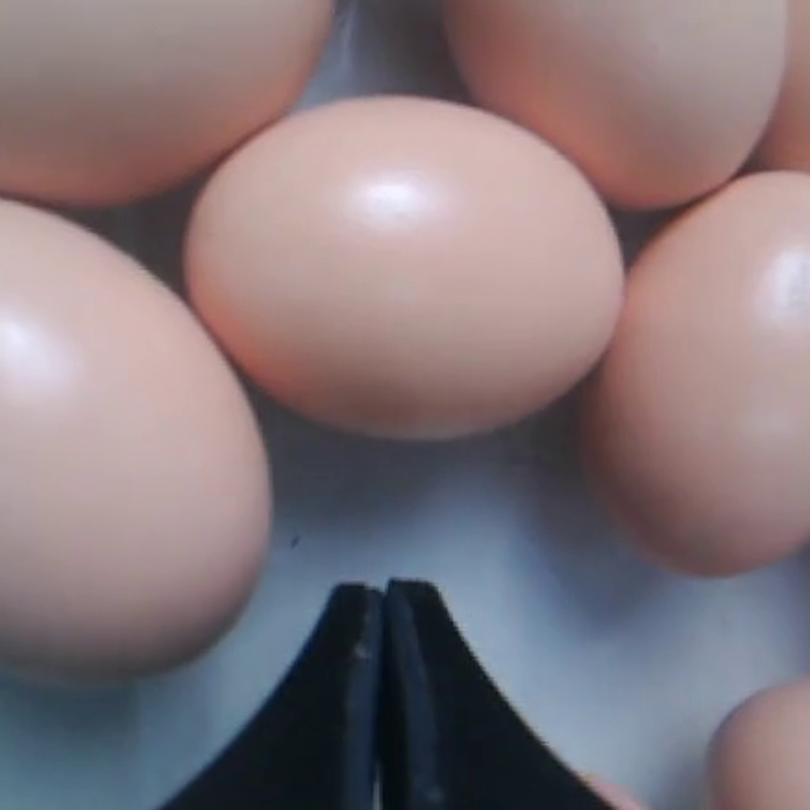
**Question:** What three-part shift, in the hand's frame, reaches the brown oval egg at x=34, y=461? Roughly is fine. Reply in plain English.
**Answer:** Estimate: 3 cm to the left, 4 cm up and 2 cm back.

